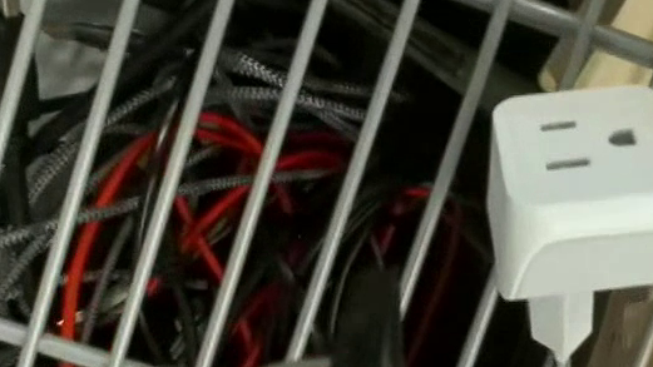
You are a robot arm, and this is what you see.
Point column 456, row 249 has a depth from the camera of 15.5 inches.
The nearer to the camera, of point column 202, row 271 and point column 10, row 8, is point column 10, row 8.
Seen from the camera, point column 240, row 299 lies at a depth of 14.2 inches.
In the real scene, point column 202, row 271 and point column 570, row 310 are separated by 8.1 inches, point to point.
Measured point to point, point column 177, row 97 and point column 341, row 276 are 3.6 inches apart.
